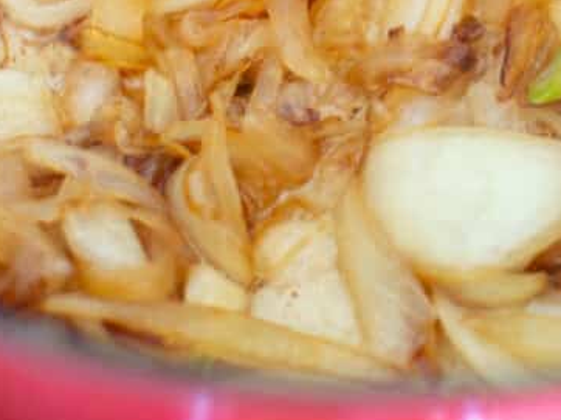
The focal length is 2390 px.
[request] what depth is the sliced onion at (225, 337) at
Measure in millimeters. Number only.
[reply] 396
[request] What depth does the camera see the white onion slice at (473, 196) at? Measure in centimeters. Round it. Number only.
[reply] 42
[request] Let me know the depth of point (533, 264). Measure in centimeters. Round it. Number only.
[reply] 42
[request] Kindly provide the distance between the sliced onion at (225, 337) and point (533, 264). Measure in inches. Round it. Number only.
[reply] 2
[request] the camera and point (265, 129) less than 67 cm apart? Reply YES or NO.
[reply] YES
